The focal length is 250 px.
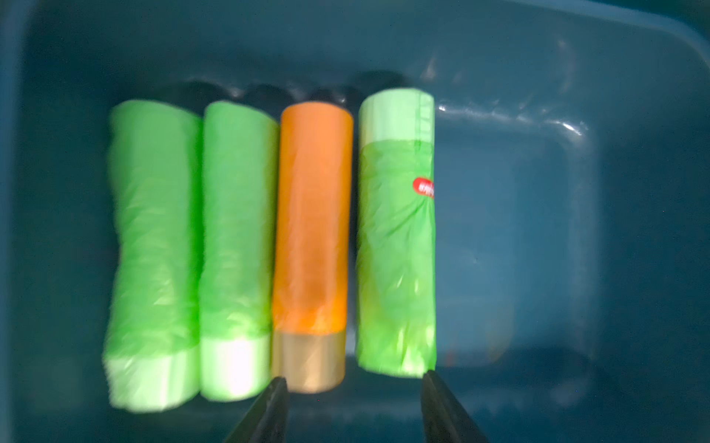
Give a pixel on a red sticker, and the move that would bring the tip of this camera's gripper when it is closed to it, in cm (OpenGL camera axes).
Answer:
(423, 186), offset (4.1, 7.7, -4.2)

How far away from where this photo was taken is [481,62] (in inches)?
5.75

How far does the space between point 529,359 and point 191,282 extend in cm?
24.4

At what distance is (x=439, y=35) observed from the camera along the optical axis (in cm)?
13.0

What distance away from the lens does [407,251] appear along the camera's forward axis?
0.434 ft

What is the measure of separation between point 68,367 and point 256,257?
9.5 centimetres

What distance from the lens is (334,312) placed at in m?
0.14

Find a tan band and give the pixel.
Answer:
[309,362]

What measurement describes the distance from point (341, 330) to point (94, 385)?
12.9 centimetres

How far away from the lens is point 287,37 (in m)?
0.13

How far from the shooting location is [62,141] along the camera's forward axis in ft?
0.36

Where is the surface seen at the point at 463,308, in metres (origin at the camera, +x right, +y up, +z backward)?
(0.086, -0.051, -0.189)

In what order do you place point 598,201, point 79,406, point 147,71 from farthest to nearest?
point 598,201 → point 147,71 → point 79,406

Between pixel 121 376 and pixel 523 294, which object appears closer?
pixel 121 376

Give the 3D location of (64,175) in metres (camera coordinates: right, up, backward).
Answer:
(-0.129, 0.027, -0.112)

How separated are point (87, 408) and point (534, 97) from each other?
1.045ft

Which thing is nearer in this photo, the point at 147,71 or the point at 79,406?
the point at 79,406

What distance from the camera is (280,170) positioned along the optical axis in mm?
142

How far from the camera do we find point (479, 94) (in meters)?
0.17
